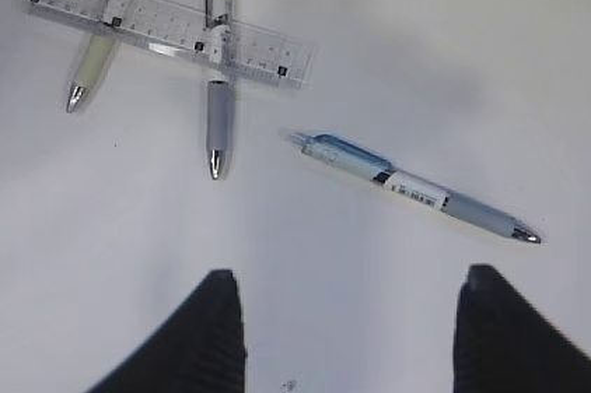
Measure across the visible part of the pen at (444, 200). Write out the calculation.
Actual size ≈ 14.8 cm
Edge pixels: (292, 133), (539, 242)
Size in pixels = √((539 − 292)² + (242 − 133)²) = 270 px
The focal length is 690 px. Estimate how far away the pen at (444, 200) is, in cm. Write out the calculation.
Depth = focal length × actual size ÷ size in pixels = 690 × 14.8 ÷ 270 = 37.8 cm
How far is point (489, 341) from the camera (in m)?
0.097
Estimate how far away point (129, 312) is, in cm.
37.3
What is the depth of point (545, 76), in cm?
39.3
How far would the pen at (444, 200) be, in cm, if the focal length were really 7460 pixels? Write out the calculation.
Depth = focal length × actual size ÷ size in pixels = 7460 × 14.8 ÷ 270 = 408.9 cm
